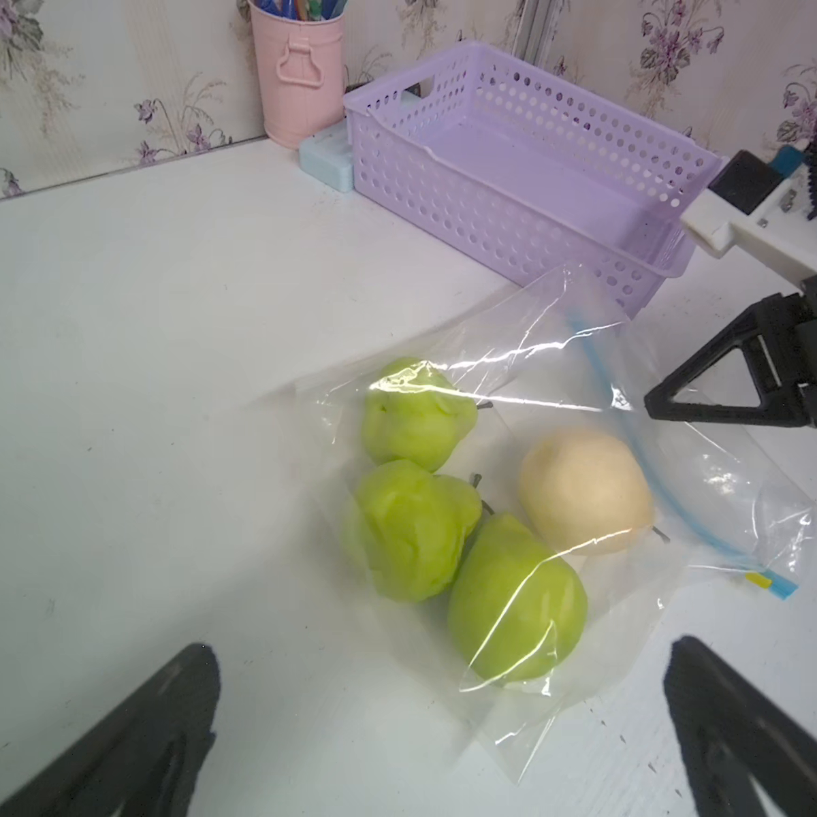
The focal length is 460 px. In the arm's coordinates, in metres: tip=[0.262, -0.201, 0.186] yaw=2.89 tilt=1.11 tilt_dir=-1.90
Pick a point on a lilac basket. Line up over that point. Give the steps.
Lilac basket: pixel (504, 219)
Where the gripper would land: (388, 722)
Offset right in the image ≈ 0.074 m
Offset up in the image ≈ 0.350 m
Image right, in the arm's axes = (cos(yaw), sin(yaw)) = (cos(2.89), sin(2.89)) = (-0.969, 0.249)
Image up, in the arm's axes = (-sin(yaw), cos(yaw)) = (-0.249, -0.969)
Move = offset right × image right + offset up × image up = 0.074 × (-0.969, 0.249) + 0.350 × (-0.249, -0.969) = (-0.159, -0.321) m
Target = tip + move = (0.262, -0.201) + (-0.159, -0.321) = (0.103, -0.522) m
Distance to move = √((-0.159)² + (-0.321)²) = 0.358 m
Already lined up (within 0.02 m)? 0.358 ≥ 0.02, so no
